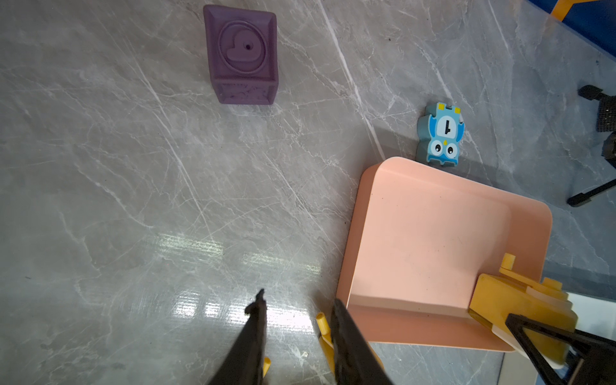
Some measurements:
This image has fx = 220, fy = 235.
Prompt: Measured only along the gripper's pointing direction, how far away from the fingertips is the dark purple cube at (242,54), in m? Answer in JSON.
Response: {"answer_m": 0.140}

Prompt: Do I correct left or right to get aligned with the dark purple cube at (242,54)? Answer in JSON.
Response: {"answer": "left"}

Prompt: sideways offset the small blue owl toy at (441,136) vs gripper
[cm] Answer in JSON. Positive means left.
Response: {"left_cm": -17.1}

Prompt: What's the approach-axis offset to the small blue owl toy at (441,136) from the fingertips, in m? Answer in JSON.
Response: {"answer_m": 0.200}

